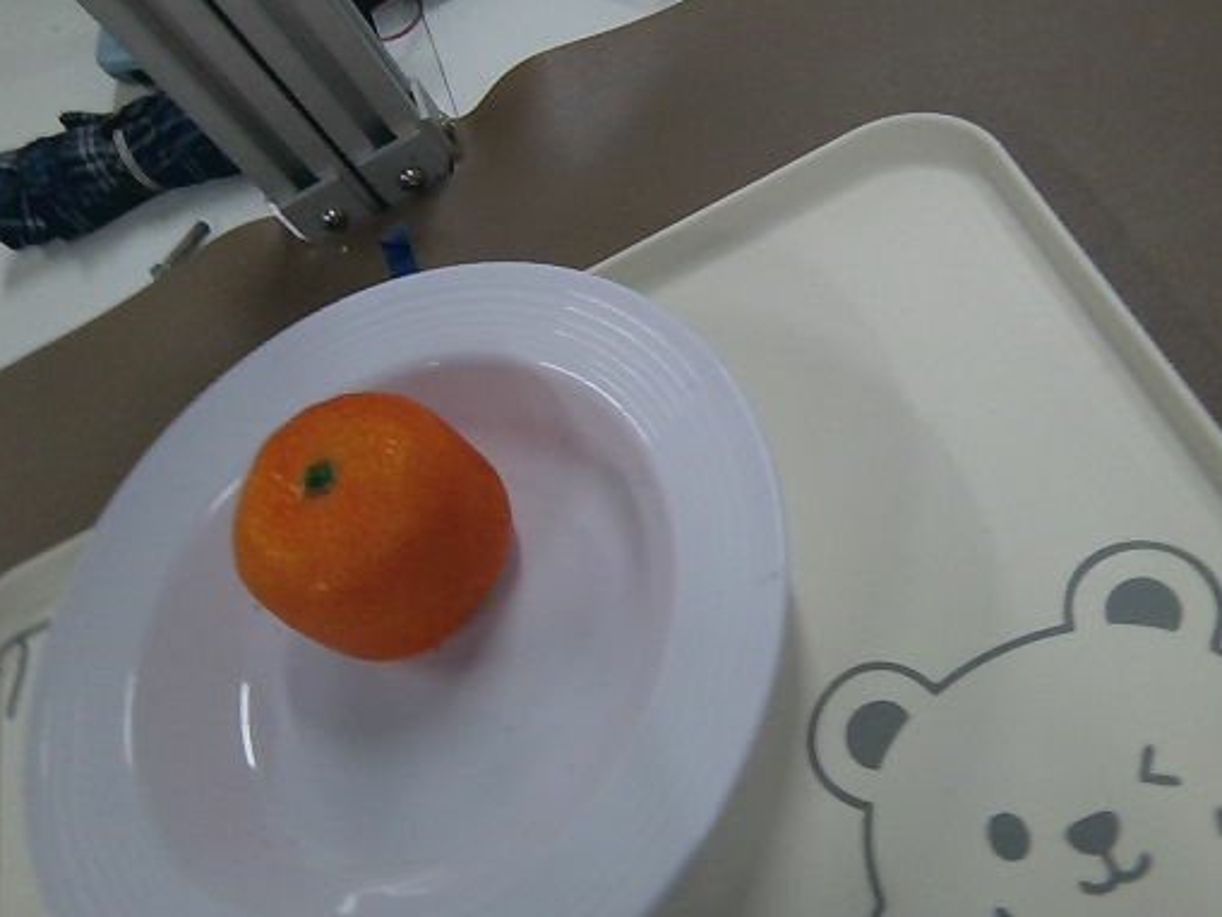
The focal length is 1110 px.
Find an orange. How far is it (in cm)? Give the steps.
Location: (375, 517)
Endpoints: (265, 442), (473, 609)
Span in pixels = sqrt((473 - 265)^2 + (609 - 442)^2) = 267 px
Actual span: about 6.9 cm
Depth = focal length * actual span / span in pixels = 1110 * 6.9 / 267 = 28.7 cm
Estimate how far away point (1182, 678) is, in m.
0.26
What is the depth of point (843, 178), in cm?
35.3
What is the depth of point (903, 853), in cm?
25.6
